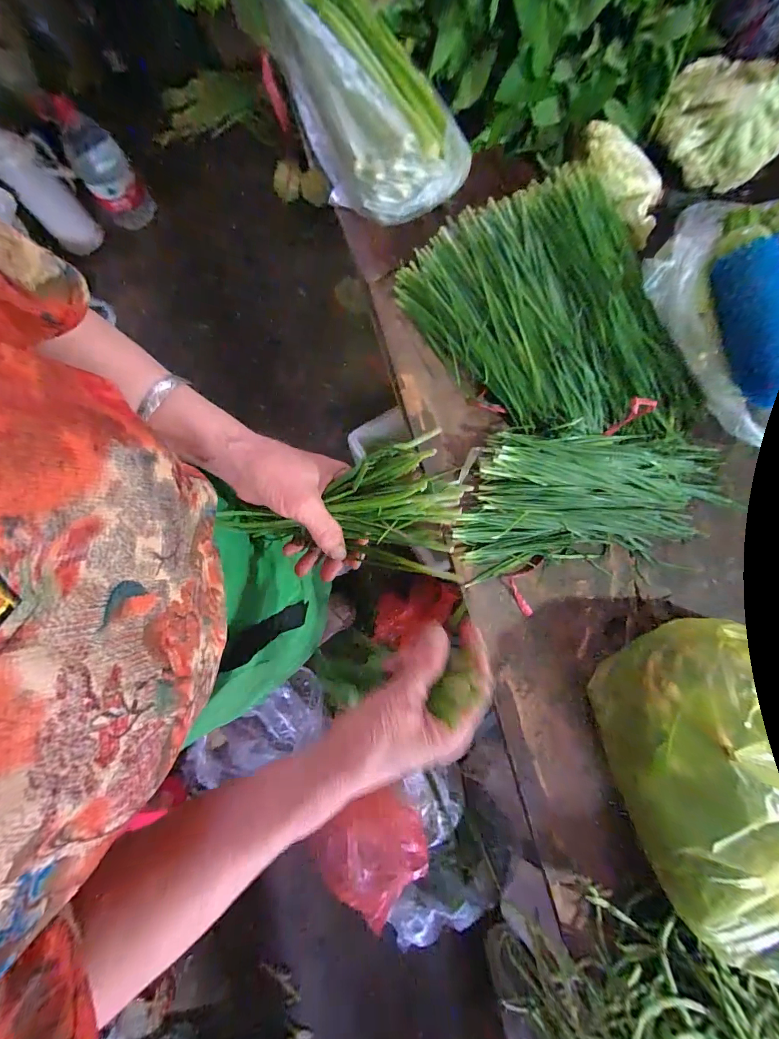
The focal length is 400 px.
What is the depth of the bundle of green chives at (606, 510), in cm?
49.1
